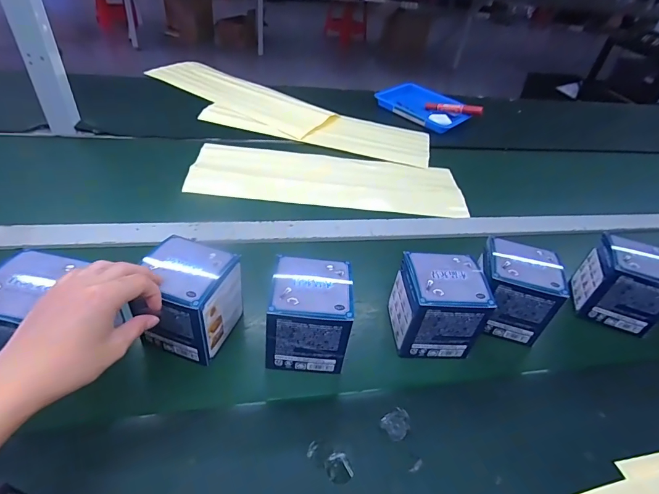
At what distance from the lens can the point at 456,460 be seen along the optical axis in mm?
349

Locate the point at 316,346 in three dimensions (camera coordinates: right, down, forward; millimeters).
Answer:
(-13, 99, 373)

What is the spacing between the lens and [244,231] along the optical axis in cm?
55.5

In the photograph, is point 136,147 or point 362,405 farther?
point 136,147

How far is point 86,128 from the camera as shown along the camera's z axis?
27.60 inches

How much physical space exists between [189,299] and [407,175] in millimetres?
489

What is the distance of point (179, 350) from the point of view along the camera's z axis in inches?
15.31

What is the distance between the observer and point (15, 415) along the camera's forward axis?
0.225 metres

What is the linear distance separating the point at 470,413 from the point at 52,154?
29.90 inches

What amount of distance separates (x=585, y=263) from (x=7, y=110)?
2157mm

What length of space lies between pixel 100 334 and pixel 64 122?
0.598 m

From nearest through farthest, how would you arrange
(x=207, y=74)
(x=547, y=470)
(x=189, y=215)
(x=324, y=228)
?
(x=547, y=470) → (x=324, y=228) → (x=189, y=215) → (x=207, y=74)

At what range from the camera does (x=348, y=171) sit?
71.3 centimetres

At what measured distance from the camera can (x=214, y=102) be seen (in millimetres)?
857

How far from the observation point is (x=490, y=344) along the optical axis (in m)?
0.454

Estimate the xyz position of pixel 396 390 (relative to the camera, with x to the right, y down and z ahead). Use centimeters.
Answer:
(7.0, 14.9, 39.2)

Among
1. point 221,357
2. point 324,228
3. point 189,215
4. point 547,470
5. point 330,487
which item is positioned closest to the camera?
point 330,487

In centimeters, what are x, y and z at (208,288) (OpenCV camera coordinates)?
(-11.3, 3.9, 35.3)

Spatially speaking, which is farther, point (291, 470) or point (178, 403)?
point (178, 403)

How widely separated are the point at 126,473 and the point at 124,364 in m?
0.098

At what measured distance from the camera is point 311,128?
0.816 meters

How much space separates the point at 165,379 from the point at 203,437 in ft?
0.233

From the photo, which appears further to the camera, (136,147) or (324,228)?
(136,147)
